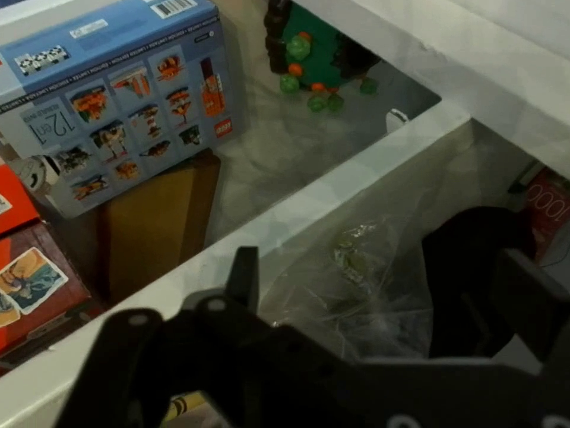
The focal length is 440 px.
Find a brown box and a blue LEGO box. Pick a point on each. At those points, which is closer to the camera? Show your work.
Brown box: at (158, 220), depth ≈ 52.0 cm
Blue LEGO box: at (135, 113), depth ≈ 36.9 cm
Compare the depths: 36.9 < 52.0
Closer to the camera: blue LEGO box
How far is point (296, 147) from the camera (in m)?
0.63
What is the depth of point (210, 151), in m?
0.52
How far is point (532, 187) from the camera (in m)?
0.47
